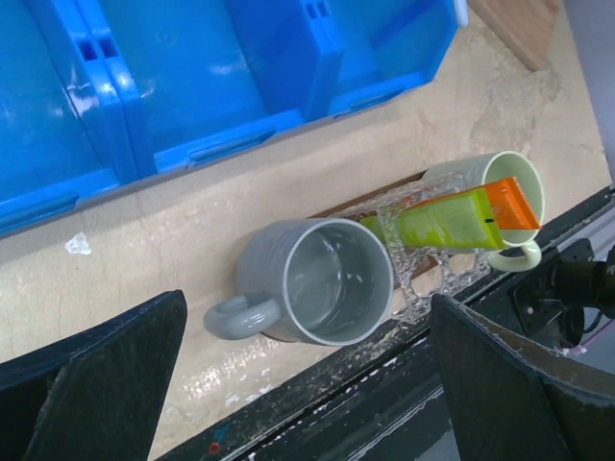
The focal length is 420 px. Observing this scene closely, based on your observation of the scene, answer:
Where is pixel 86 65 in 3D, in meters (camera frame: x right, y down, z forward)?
(-0.119, -0.089, 0.228)

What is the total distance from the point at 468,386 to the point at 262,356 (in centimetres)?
29.5

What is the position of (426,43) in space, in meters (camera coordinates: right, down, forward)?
(0.117, -0.183, 0.400)

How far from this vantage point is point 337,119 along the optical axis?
0.43 metres

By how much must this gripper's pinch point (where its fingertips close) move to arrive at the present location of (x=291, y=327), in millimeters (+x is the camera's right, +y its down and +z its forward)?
(-10, 40, 129)

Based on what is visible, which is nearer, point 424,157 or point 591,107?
point 424,157

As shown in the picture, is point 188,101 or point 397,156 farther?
point 397,156

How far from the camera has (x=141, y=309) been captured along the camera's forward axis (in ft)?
0.40

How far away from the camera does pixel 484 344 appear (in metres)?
0.10

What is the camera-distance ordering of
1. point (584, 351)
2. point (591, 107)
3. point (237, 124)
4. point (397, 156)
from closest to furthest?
point (237, 124) → point (397, 156) → point (584, 351) → point (591, 107)

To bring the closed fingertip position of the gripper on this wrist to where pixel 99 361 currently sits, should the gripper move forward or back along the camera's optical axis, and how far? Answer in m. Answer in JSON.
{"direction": "back", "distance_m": 0.054}

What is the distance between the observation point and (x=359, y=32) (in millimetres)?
455

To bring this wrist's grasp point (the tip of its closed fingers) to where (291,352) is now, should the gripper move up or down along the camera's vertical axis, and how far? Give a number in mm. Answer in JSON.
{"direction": "down", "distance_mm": 90}

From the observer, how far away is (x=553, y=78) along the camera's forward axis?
621 mm

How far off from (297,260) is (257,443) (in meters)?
0.17

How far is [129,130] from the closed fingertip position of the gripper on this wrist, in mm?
171

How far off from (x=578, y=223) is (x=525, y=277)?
6.69 inches

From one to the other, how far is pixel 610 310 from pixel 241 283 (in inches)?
17.57

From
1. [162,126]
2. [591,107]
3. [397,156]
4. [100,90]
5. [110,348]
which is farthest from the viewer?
[591,107]

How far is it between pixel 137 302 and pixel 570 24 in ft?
2.61

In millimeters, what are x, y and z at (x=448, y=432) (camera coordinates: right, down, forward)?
(160, 230, 459)

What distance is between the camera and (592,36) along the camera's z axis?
0.67 m

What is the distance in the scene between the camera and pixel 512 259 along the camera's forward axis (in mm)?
430

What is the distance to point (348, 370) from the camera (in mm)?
424

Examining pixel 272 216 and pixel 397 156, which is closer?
pixel 272 216

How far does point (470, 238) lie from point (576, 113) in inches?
20.09

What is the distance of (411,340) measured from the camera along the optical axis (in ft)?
1.50
